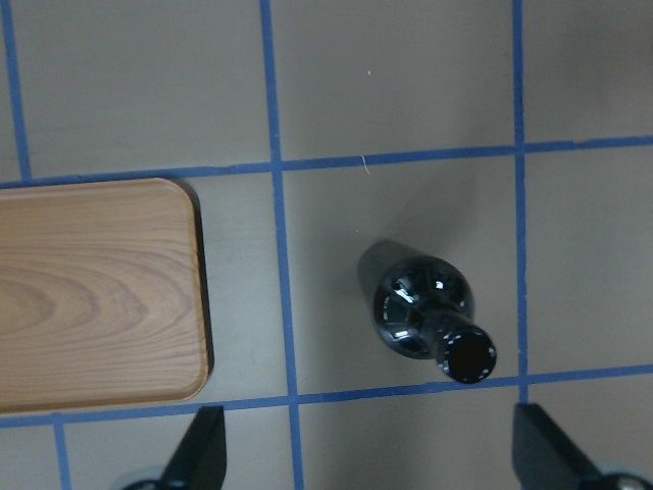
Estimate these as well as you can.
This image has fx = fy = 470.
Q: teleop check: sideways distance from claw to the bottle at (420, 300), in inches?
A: right 2in
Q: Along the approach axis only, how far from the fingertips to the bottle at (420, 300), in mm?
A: 154mm
